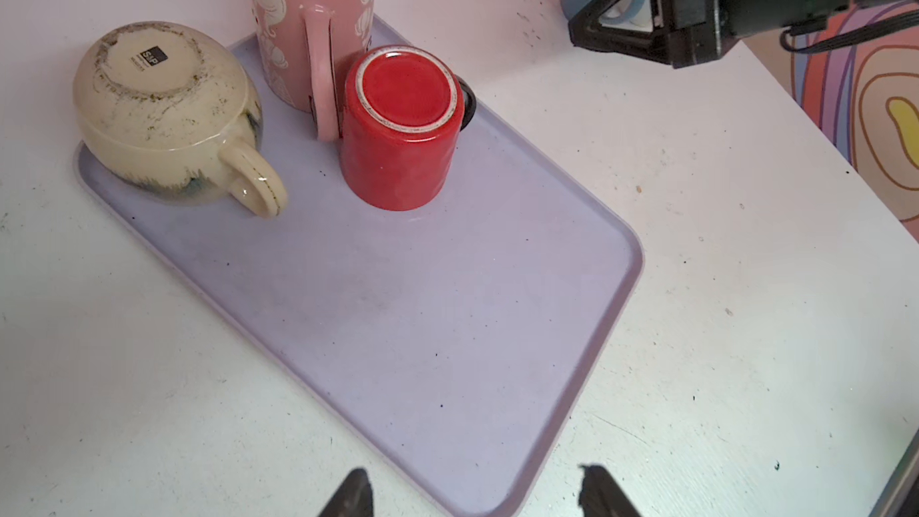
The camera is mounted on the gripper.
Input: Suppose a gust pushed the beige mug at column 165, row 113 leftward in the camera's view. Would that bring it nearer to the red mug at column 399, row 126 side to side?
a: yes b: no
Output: b
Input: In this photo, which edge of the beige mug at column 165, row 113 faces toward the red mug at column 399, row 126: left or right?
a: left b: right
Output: b
